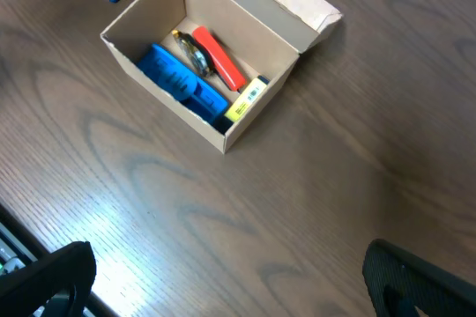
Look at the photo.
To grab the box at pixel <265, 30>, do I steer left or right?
right

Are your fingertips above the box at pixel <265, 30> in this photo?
no

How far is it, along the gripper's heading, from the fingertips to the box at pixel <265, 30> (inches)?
11.8 in

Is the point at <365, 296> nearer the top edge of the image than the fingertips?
no

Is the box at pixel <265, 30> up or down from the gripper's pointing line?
up

